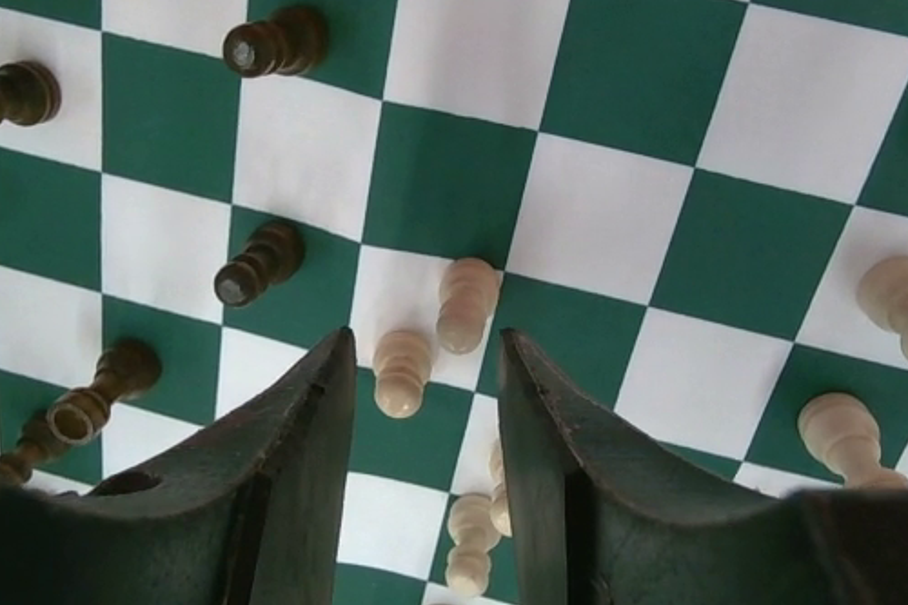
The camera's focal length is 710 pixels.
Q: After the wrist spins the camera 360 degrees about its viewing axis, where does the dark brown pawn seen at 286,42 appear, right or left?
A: left
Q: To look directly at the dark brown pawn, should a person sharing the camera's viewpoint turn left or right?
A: left
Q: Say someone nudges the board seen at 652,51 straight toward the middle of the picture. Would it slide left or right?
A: left
